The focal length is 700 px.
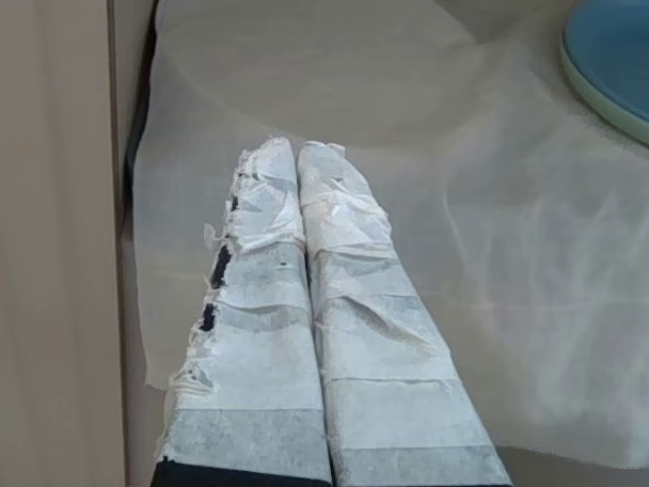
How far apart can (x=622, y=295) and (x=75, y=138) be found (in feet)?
1.157

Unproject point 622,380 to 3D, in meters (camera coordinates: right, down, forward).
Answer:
(0.199, 0.092, 0.504)

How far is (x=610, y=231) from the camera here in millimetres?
457

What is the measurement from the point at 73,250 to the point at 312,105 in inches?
7.04

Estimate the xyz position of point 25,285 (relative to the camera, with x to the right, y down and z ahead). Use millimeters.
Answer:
(-187, 27, 416)

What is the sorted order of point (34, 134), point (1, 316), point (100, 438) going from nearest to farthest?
point (34, 134)
point (1, 316)
point (100, 438)

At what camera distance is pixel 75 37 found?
0.301 m

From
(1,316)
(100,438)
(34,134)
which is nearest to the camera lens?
(34,134)

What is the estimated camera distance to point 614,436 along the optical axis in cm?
52.5

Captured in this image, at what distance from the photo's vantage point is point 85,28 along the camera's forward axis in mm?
298

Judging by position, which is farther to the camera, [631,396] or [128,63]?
[631,396]

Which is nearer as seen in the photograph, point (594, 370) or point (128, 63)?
point (128, 63)

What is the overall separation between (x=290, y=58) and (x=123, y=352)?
0.239 metres

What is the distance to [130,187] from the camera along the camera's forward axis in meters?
0.424

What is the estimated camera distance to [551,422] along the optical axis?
519 mm

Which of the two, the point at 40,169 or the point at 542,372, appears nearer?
the point at 40,169

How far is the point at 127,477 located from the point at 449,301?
35.0 cm

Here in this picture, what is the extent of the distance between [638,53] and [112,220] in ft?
1.394

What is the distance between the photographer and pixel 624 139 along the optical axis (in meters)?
0.482

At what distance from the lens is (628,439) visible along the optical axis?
526 millimetres

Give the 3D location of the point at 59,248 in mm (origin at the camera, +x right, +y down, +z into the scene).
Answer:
(-157, 3, 395)

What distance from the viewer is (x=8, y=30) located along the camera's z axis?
29.6 cm

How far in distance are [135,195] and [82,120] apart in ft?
0.274
